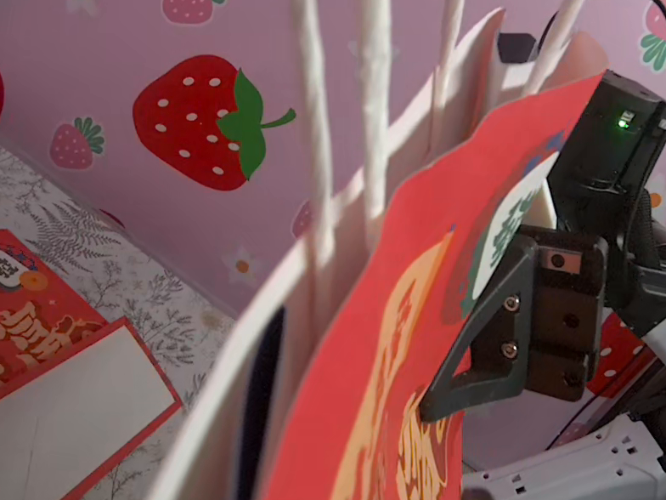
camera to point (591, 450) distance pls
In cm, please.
~51.7 cm
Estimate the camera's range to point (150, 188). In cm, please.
~79.7 cm
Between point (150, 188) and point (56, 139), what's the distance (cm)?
~14.6 cm
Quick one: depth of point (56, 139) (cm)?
~81.0 cm
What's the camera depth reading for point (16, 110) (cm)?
~81.0 cm
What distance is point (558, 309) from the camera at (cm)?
~24.6 cm
